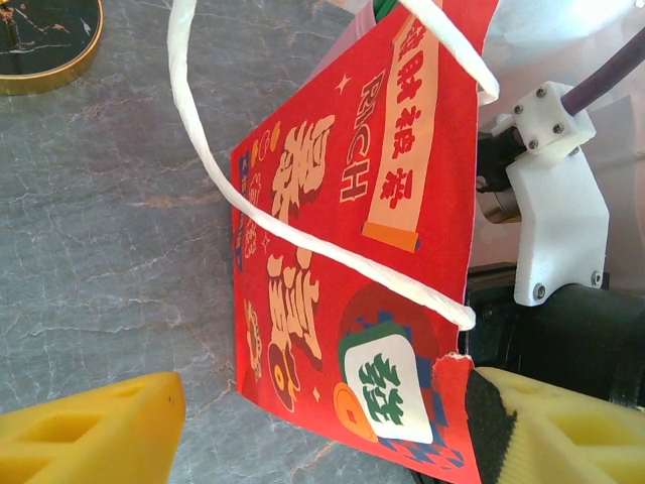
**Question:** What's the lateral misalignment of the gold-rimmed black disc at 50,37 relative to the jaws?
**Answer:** 21.3 centimetres left

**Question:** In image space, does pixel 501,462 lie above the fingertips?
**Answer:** no

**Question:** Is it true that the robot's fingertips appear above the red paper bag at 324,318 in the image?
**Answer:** no

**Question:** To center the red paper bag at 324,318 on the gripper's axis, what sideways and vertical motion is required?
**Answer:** 0.1 centimetres right / 3.3 centimetres down

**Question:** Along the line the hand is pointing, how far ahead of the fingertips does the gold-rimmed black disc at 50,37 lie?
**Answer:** 27.2 centimetres

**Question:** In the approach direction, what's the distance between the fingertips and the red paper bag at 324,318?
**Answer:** 7.2 centimetres

